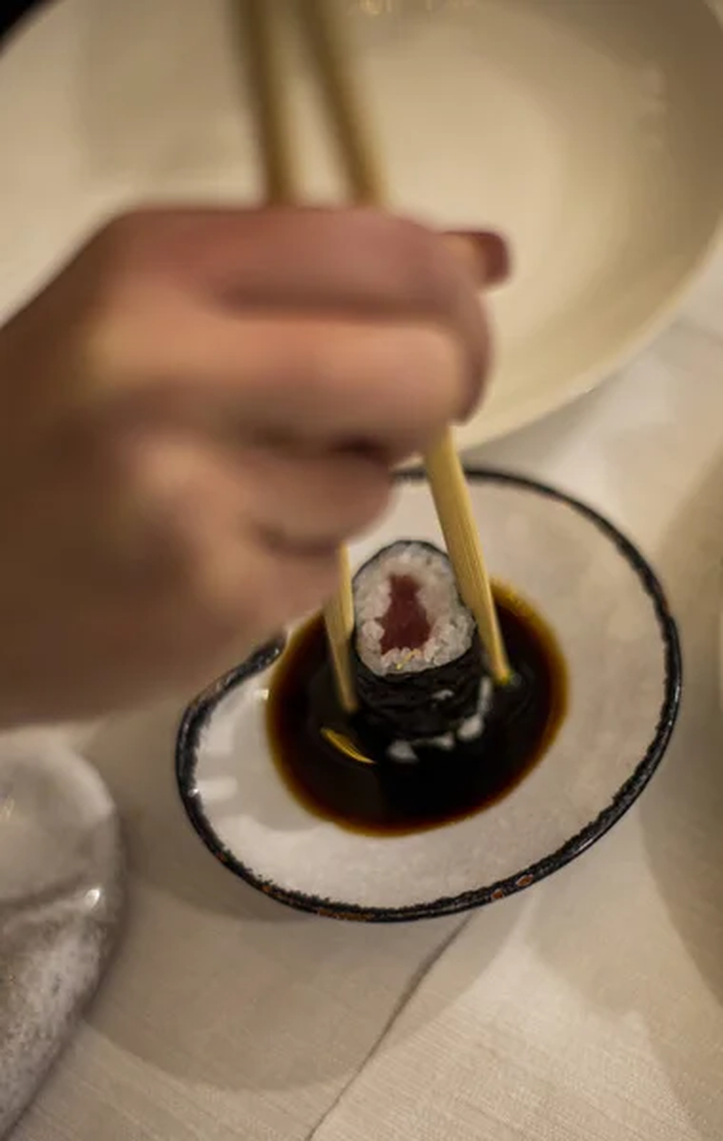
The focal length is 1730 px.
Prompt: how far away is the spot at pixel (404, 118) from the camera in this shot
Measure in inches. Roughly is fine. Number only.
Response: 17

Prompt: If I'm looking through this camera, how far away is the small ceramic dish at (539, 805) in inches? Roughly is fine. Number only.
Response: 13

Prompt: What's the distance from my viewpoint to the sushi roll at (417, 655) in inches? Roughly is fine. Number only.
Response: 13

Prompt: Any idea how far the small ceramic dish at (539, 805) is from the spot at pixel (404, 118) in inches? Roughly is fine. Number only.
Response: 7

